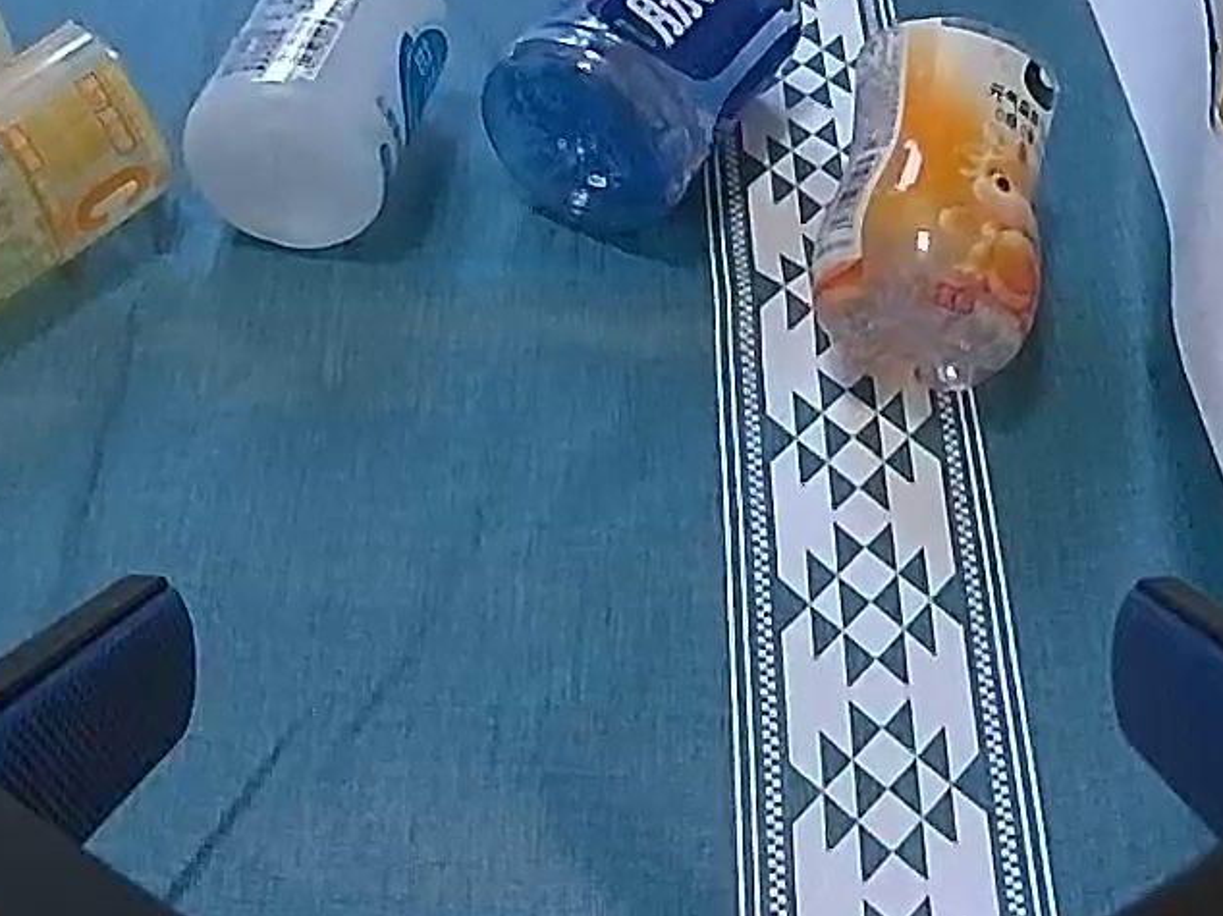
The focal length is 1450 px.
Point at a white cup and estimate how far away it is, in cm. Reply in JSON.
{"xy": [325, 128], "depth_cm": 38.3}
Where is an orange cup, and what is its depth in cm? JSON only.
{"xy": [942, 205], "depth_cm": 35.6}
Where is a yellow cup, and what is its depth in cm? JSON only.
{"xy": [35, 195], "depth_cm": 37.2}
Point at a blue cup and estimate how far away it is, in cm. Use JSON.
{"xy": [652, 70], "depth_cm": 38.8}
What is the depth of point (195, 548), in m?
0.35
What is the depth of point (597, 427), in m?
0.38
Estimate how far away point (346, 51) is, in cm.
39.2
